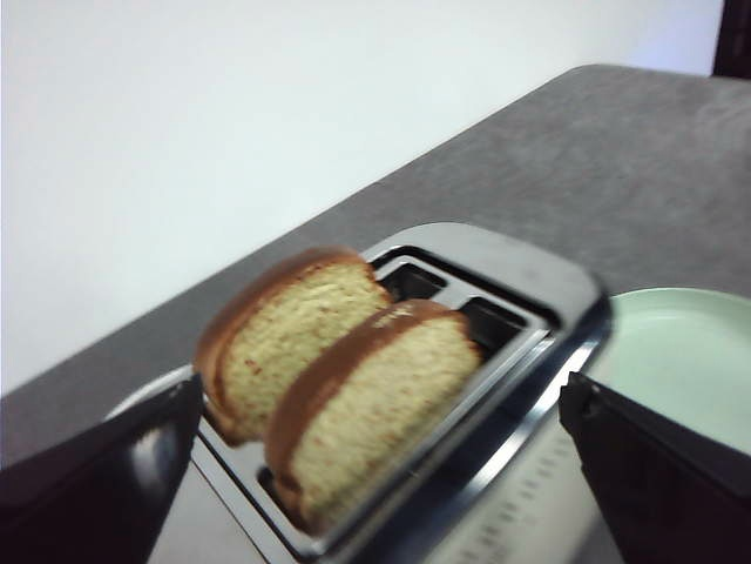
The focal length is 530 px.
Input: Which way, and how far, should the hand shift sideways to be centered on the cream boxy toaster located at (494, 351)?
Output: Right 5.3 cm.
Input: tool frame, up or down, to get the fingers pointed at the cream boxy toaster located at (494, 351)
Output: Down.
